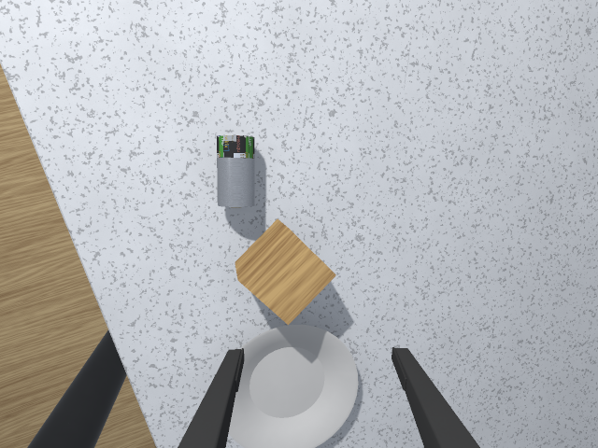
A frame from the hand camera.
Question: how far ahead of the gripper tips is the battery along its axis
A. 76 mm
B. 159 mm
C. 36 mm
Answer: B

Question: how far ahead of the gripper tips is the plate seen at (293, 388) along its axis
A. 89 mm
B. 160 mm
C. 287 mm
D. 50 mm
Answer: B

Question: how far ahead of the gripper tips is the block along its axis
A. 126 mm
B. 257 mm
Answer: A

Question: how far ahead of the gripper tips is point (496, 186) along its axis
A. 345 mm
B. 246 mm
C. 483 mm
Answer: B

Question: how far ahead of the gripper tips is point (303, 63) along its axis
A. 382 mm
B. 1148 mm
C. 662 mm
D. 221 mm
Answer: D

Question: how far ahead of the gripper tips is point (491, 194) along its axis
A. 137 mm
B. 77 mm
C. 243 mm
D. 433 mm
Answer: C

